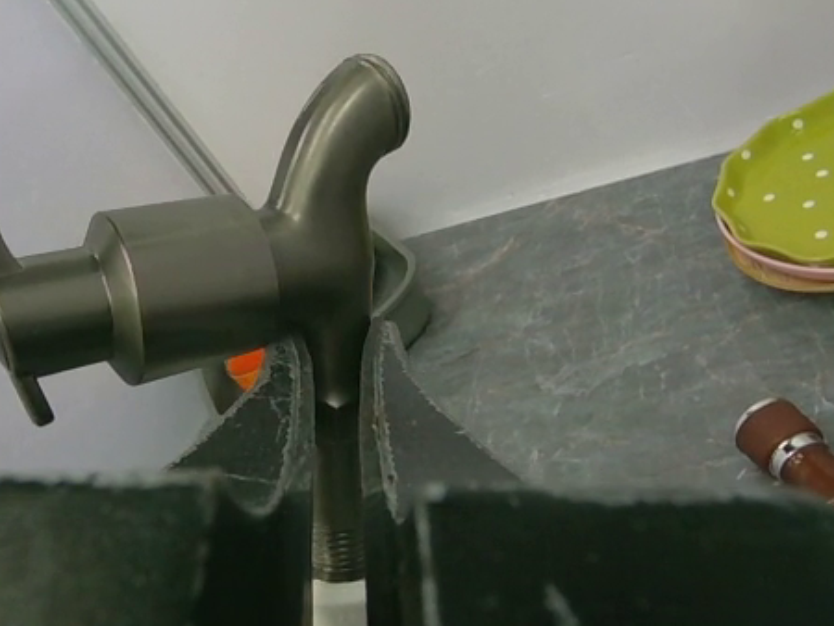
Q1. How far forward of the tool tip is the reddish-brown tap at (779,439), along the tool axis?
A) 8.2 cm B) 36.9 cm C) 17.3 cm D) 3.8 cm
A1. A

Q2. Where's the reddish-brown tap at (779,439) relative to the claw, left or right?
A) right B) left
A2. A

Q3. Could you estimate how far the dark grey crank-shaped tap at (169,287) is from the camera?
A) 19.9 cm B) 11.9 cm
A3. B

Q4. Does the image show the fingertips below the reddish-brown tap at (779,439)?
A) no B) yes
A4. A

